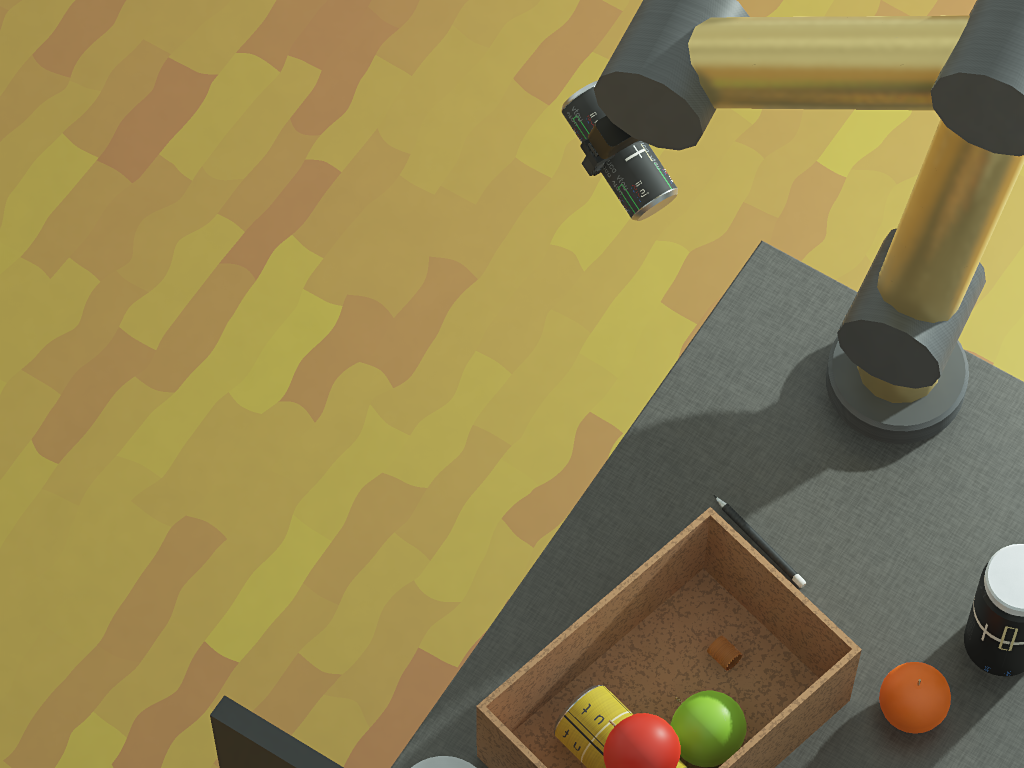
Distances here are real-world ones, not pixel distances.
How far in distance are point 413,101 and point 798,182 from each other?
50.9 centimetres

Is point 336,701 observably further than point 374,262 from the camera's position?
No

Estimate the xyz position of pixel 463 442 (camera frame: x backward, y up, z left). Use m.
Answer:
(-4.201, -0.072, 0.059)

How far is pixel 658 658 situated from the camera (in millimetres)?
3290

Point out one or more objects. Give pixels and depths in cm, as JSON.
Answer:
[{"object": "pen", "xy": [761, 543], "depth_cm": 334.3}]

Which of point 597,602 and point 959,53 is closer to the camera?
point 959,53

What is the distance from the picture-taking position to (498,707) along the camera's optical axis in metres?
3.168

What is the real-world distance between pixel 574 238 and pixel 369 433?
1.239ft

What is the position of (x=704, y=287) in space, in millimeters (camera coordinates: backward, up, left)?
(-4307, 121, -242)

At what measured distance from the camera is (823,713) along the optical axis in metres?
3.232

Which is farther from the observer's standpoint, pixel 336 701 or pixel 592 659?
pixel 336 701

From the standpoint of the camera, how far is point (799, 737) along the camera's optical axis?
10.592 feet

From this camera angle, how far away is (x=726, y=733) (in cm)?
318.4

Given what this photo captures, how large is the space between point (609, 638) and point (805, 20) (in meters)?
0.650

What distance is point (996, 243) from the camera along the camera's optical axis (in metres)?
4.340

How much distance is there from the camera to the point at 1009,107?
285.1cm

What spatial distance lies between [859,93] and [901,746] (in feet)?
2.203

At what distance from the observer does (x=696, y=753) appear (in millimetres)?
3189
